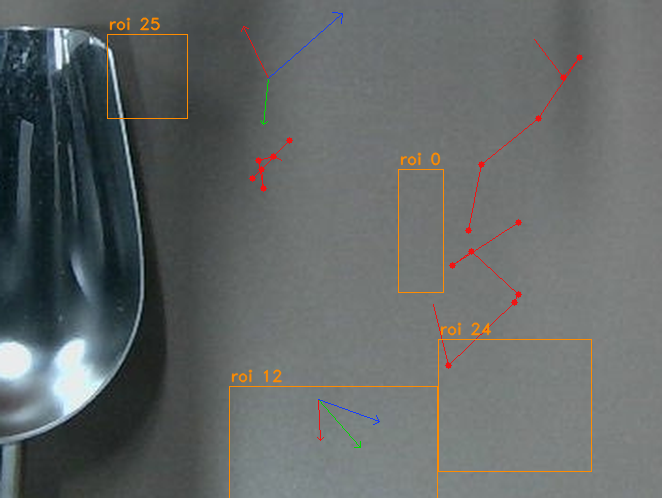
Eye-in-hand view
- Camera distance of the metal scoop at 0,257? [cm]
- 29.0 centimetres
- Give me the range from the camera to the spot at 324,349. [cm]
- 32.5 centimetres
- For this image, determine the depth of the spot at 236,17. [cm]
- 32.0 centimetres
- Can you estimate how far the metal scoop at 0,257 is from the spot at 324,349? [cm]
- 11.8 centimetres
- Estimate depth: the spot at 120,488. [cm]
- 32.6 centimetres
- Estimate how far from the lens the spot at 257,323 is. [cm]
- 32.4 centimetres
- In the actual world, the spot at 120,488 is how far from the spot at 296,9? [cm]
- 18.9 centimetres
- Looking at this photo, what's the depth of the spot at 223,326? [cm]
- 32.4 centimetres
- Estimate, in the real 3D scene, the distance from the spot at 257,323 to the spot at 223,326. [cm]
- 1.3 centimetres
